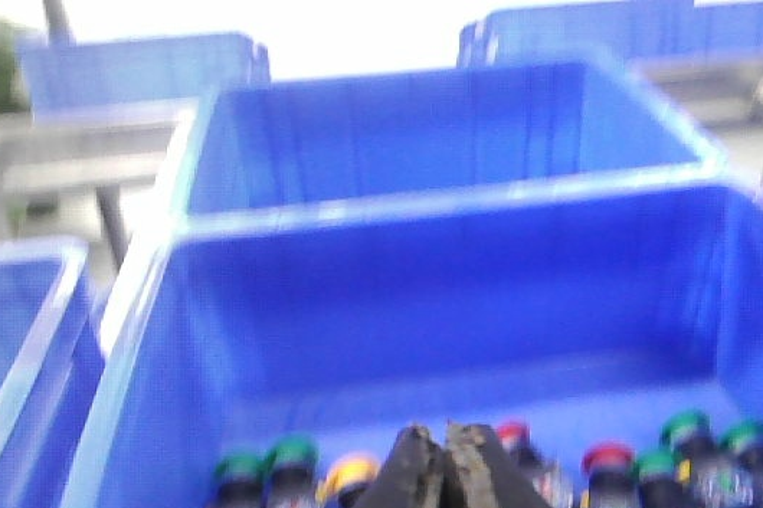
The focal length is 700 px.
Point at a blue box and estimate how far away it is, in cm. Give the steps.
Position in the image: (68, 75)
Opposite edges: (142, 40), (145, 100)
Span in pixels = sqrt((145 - 142)**2 + (100 - 40)**2) = 60 px
Real span ~ 11.3 cm
Distance from the camera = focal length * real span / span in pixels = 700 * 11.3 / 60 = 131.8 cm
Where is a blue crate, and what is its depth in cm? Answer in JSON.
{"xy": [589, 308], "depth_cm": 57.6}
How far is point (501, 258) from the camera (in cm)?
53.4
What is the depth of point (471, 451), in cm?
10.4
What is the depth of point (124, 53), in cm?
138.9
